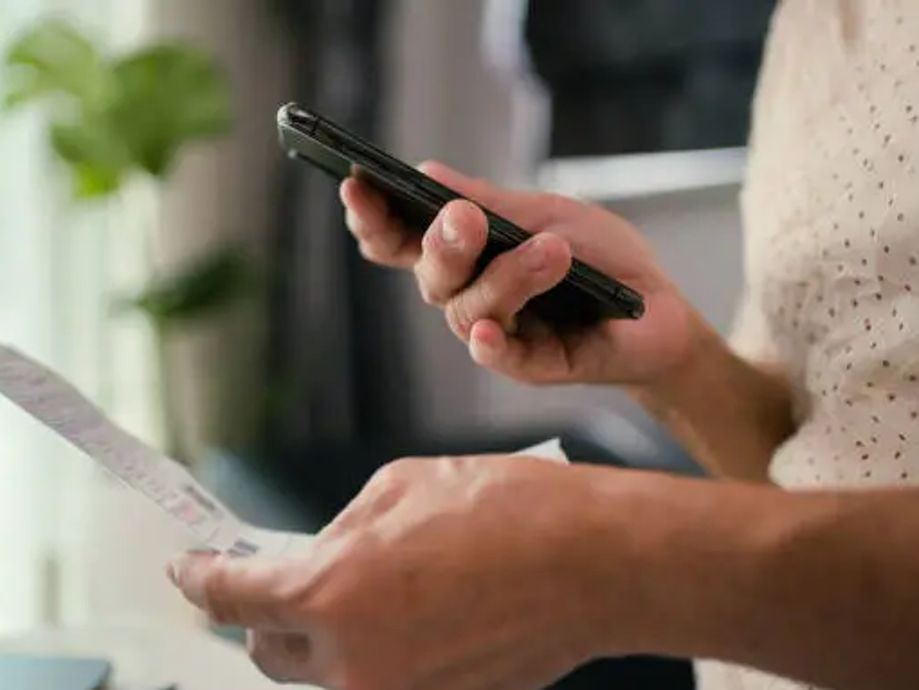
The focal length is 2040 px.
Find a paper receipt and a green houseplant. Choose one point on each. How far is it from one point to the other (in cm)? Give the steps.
Paper receipt: pixel (130, 451), depth: about 70.6 cm
Green houseplant: pixel (128, 152), depth: about 160.4 cm
Gap in the image plane: about 22.4 cm
Depth gap = 160.4 - 70.6 = 89.8 cm
Straight-line distance = sqrt(gap in the image plane^2 + depth gap^2) = sqrt(22.4^2 + 89.8^2) = 92.6 cm
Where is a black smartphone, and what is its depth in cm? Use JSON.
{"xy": [427, 204], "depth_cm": 73.9}
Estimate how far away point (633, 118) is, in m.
1.486
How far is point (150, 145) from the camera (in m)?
1.614
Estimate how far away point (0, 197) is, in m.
1.673
